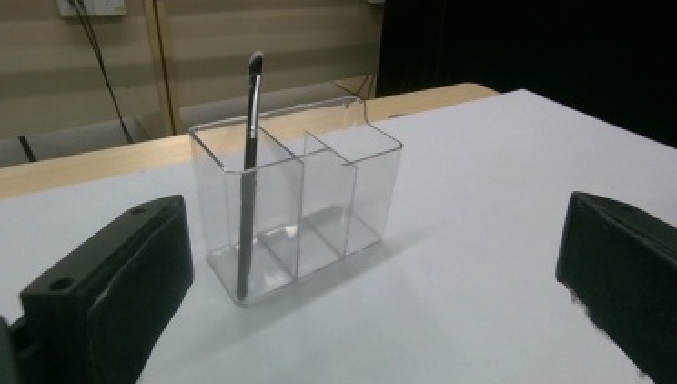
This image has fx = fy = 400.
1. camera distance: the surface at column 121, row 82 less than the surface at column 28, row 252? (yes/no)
No.
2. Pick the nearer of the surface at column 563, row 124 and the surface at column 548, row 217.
The surface at column 548, row 217.
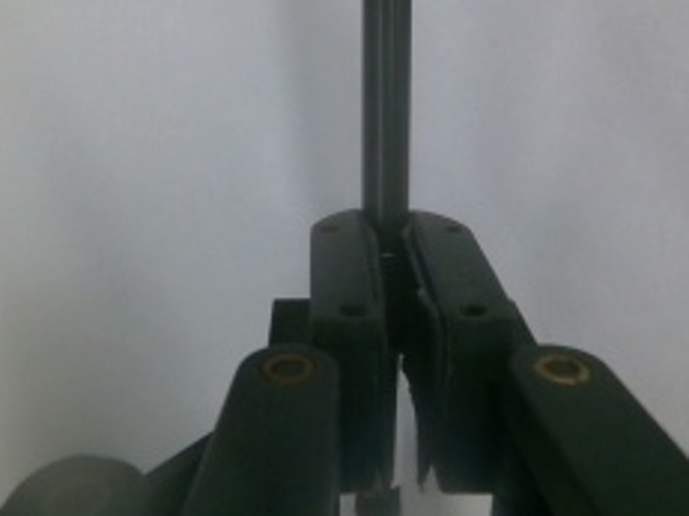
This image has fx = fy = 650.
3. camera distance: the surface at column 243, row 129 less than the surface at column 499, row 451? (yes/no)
No.
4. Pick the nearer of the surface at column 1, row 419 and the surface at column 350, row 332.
The surface at column 350, row 332.
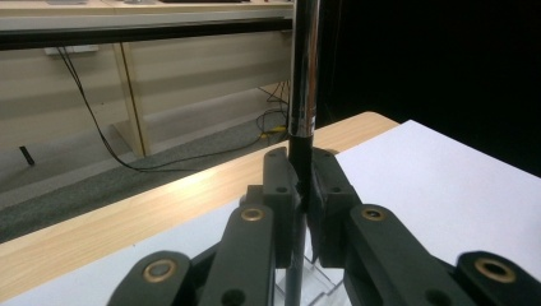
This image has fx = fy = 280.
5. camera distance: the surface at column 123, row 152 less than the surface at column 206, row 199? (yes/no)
No.
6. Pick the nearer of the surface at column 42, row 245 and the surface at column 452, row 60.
The surface at column 42, row 245.
